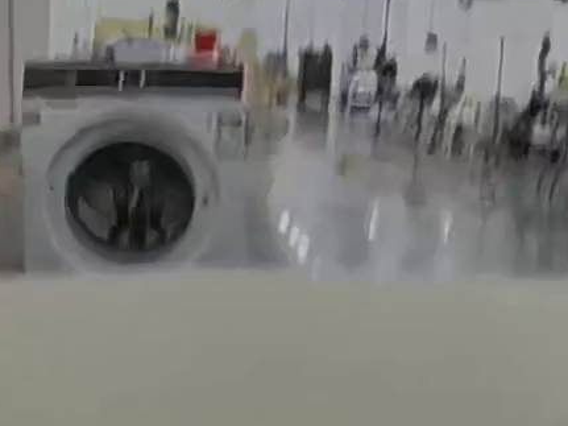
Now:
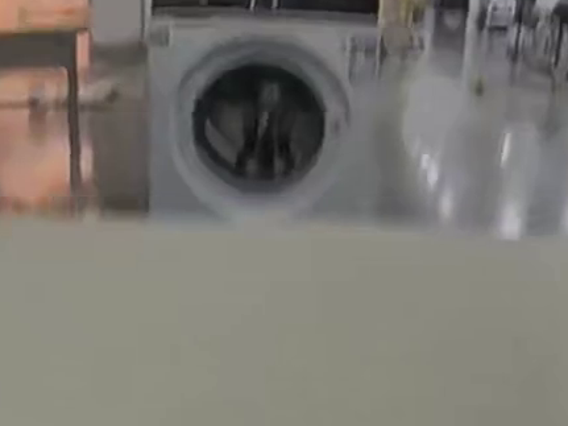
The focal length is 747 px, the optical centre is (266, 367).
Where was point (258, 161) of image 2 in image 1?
[130, 235]
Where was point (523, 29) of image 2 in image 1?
[384, 107]
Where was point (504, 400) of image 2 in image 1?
[384, 402]
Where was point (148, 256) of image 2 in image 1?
[31, 305]
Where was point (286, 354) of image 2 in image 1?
[171, 377]
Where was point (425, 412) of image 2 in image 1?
[309, 416]
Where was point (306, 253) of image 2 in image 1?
[184, 296]
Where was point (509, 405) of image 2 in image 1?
[390, 406]
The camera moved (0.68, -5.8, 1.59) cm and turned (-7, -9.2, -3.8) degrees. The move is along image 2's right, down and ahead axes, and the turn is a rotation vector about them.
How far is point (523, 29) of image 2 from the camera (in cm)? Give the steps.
Match in image 1: (384, 107)
Lens distortion: too large to triangulate
Depth by eye ~ 649.1 cm
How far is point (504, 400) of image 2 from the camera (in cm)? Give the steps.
Match in image 1: (384, 402)
Lens distortion: too large to triangulate
Depth by eye ~ 54.7 cm
